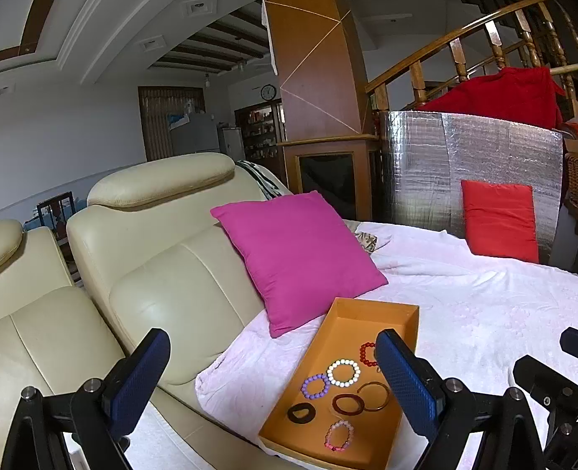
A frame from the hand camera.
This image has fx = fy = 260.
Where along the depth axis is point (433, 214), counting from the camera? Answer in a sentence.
Point (433, 214) is at a depth of 1.154 m.
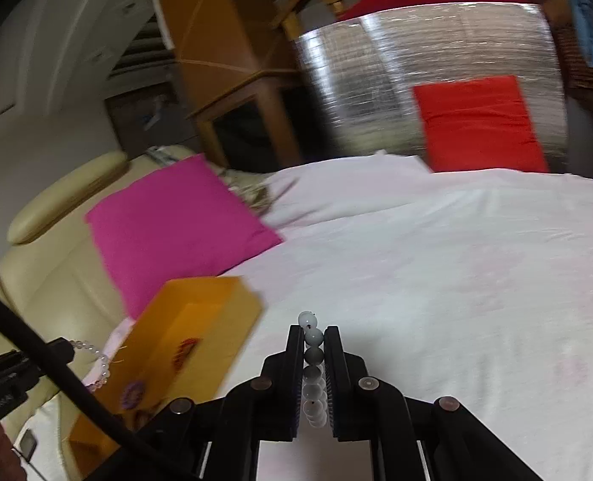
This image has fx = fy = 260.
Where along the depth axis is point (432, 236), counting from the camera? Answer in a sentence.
Point (432, 236) is at a depth of 0.373 m.
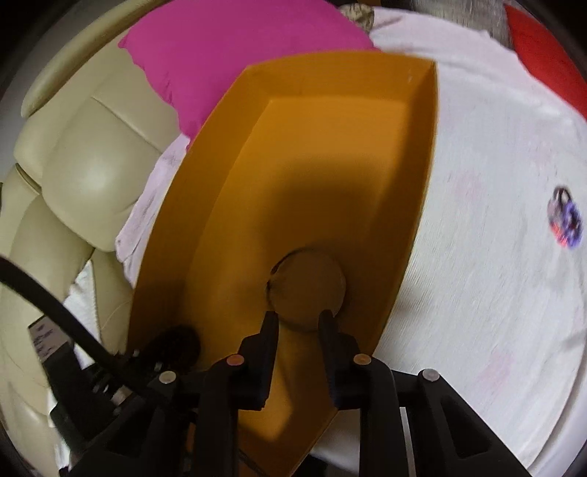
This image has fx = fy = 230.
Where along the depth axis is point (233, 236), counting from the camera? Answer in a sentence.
Point (233, 236) is at a depth of 0.220 m.
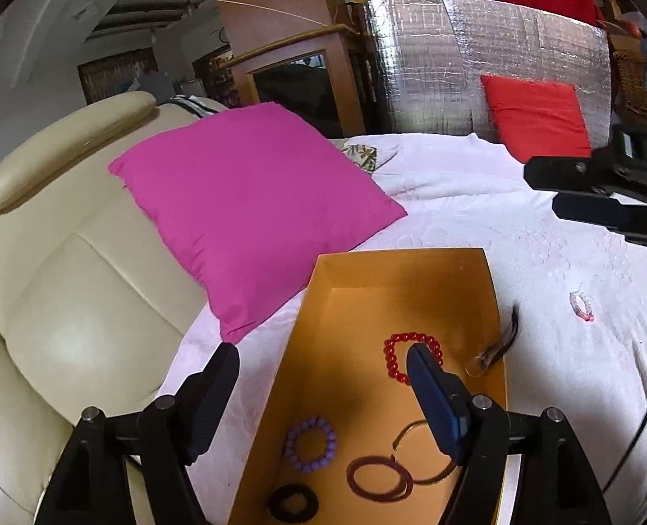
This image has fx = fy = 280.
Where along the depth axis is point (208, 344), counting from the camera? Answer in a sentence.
Point (208, 344) is at a depth of 0.346 m.
